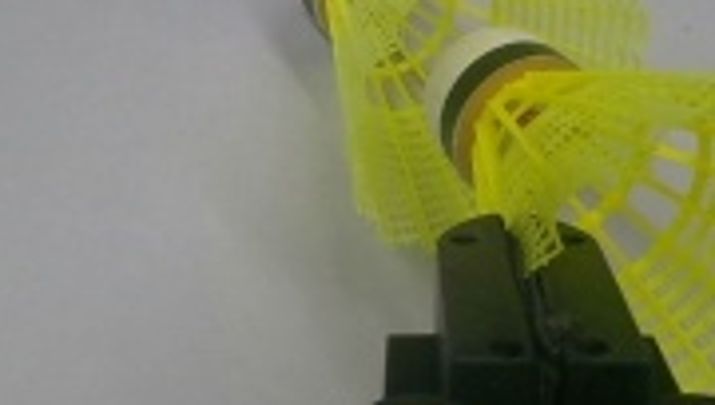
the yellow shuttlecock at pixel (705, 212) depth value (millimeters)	145
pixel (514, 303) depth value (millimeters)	87
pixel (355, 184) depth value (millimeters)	180
